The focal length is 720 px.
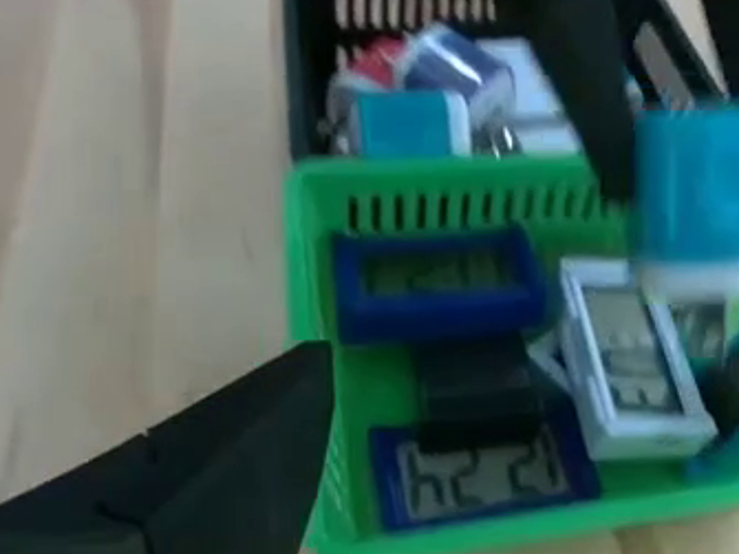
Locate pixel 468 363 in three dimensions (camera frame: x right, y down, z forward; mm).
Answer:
(28, 24, 203)

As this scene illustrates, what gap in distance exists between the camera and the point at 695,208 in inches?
4.84

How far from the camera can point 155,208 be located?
0.902ft

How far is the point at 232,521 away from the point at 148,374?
167mm

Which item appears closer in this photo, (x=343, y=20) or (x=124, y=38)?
(x=343, y=20)

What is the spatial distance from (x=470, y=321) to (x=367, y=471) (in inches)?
2.01

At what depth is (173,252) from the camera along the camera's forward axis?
10.37 inches

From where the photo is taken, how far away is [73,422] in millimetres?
226

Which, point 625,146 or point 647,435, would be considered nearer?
point 625,146

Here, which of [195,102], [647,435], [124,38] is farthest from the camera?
[124,38]

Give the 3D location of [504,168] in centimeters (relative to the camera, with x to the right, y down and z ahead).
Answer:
(4.1, -3.3, 21.3)

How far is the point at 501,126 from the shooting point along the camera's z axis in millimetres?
244

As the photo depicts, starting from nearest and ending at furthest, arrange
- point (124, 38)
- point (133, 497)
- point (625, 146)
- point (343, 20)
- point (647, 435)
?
point (133, 497) < point (625, 146) < point (647, 435) < point (343, 20) < point (124, 38)

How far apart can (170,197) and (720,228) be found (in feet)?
0.680

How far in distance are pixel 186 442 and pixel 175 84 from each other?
0.871 feet

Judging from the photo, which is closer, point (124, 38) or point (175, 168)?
point (175, 168)

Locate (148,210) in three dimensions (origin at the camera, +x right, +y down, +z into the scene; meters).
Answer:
(-0.078, -0.024, 0.275)

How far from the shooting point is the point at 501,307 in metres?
0.206

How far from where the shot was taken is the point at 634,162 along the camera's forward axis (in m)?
0.130

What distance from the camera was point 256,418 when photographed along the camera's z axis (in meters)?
0.082

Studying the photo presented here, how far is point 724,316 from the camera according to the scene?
0.702 feet

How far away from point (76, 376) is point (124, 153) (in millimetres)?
95

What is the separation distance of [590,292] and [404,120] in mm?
78
